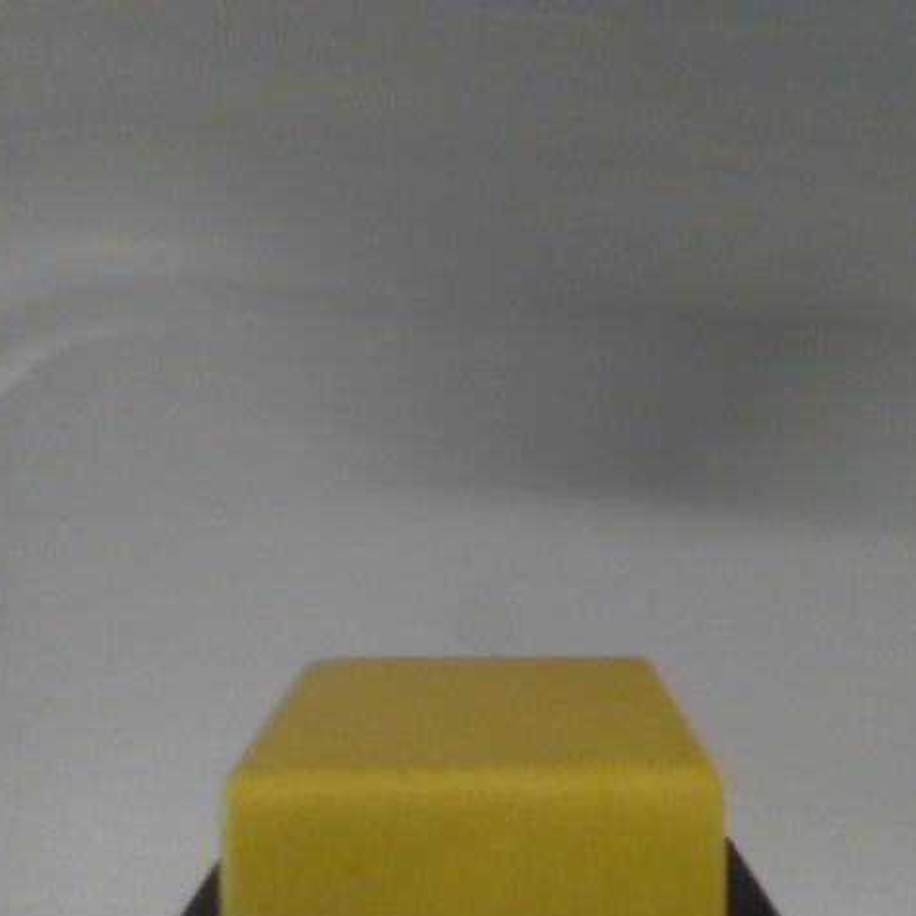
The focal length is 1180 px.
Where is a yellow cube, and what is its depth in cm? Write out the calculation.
Pixel: (411, 793)
Edge pixels: (225, 793), (721, 793)
Apparent span = 721 − 225 = 496 px
Physical span ≈ 4.2 cm
Depth = focal length × physical span / apparent span = 1180 × 4.2 / 496 = 10.0 cm
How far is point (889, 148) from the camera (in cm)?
23.5
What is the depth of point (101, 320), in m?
0.24
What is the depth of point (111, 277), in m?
0.24
